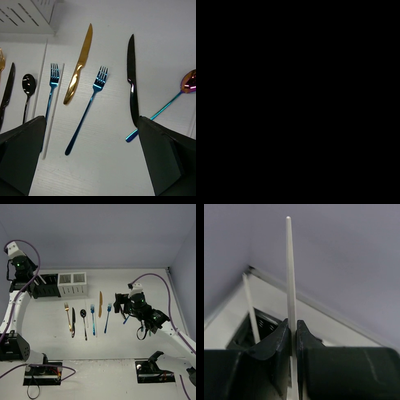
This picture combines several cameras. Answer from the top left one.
Where does the pink-purple spoon at x=194, y=80 sit, left or right, with respect to the gripper?
A: left
B: right
B

From the fingertips, how far forward (along the gripper axis) is the pink-purple spoon at x=194, y=80?
A: 5.3 cm
B: 8.8 cm
C: 24.4 cm
D: 14.7 cm
D

